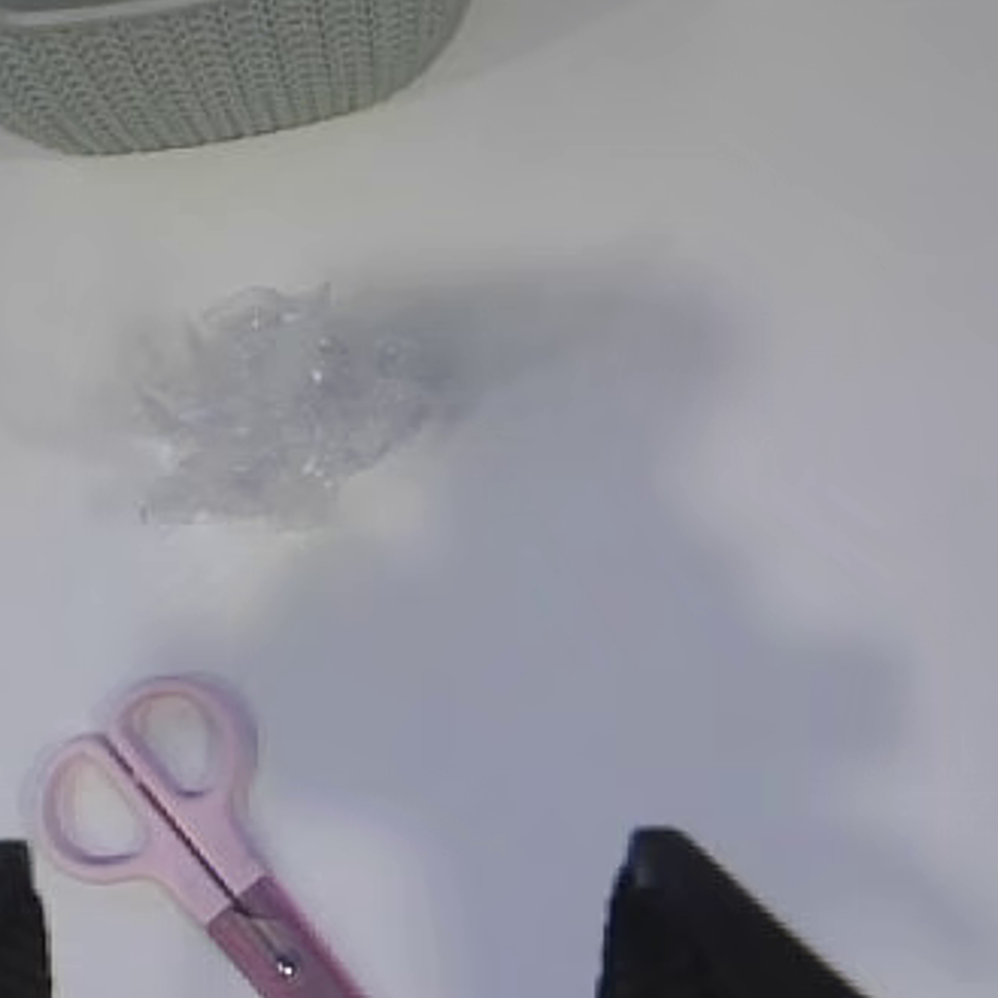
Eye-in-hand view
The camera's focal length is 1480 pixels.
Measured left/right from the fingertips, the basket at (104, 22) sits 4.0cm to the left.
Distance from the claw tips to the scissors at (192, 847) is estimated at 22.8cm.
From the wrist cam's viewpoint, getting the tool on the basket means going up.
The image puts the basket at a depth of 31.6cm.
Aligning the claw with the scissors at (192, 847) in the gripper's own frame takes 2.5cm to the left and 12.8cm down.
